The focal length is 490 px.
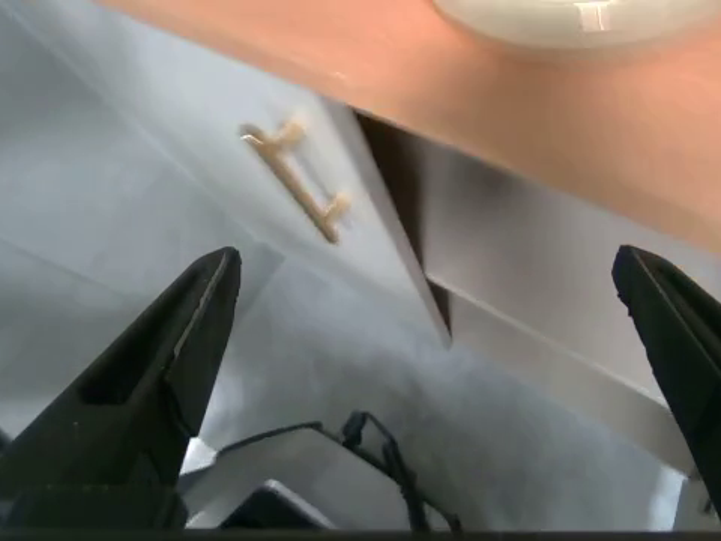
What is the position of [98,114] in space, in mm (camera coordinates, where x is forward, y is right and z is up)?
(632, -326, 194)

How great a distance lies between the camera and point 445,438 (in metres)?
0.838

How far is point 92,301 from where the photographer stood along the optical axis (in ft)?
2.421

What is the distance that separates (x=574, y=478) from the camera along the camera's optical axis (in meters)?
0.762

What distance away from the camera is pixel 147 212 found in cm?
74.8

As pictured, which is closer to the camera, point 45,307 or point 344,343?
point 45,307

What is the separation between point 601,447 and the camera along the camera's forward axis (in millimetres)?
768

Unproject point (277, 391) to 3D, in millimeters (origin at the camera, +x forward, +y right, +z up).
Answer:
(955, -158, -232)

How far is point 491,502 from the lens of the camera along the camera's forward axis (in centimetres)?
78.2

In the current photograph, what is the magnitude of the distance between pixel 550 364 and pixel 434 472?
26.7cm

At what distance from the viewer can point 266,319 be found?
101.6cm

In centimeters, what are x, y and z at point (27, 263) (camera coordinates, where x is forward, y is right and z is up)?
(64.8, -42.0, 0.8)

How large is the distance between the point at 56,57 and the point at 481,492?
2.749 ft

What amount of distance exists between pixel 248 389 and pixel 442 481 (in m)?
0.407

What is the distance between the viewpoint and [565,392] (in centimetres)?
77.8

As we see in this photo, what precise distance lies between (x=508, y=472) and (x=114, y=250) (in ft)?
2.298

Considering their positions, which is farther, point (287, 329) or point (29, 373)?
point (287, 329)

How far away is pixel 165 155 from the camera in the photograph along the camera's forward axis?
725 mm

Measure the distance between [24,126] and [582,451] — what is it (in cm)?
89.3

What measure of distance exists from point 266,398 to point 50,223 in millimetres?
485
